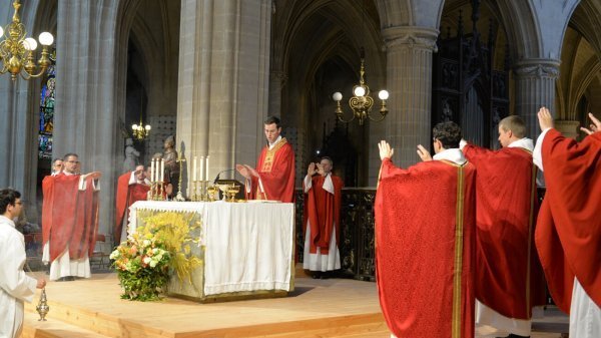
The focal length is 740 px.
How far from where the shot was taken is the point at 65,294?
26.2 ft

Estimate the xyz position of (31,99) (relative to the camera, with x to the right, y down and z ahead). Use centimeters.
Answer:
(-667, -171, 1844)

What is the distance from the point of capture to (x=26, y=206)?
718 inches

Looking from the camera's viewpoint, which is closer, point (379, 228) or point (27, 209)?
point (379, 228)

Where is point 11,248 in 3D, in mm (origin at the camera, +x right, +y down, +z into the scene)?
(-2052, 562, 5281)

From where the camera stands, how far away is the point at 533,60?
1761cm

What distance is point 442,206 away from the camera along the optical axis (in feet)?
17.7

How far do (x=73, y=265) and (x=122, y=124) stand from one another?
21.1 ft

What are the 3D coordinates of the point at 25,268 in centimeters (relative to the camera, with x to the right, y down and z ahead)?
(-412, 148, 1113)

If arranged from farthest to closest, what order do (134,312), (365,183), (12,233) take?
1. (365,183)
2. (134,312)
3. (12,233)

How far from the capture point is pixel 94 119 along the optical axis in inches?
563

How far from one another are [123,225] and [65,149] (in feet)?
9.55

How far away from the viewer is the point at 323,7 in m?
23.0

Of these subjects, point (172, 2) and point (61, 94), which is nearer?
point (61, 94)

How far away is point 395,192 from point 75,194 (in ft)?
18.4

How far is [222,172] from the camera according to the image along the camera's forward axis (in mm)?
9086

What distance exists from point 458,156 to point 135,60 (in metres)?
23.1

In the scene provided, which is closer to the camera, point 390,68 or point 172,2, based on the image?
point 390,68

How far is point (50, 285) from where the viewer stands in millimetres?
8930

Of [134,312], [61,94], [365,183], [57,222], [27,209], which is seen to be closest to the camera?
[134,312]

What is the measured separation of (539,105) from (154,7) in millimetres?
11070

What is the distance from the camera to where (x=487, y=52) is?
56.6 ft

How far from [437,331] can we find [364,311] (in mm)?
1854
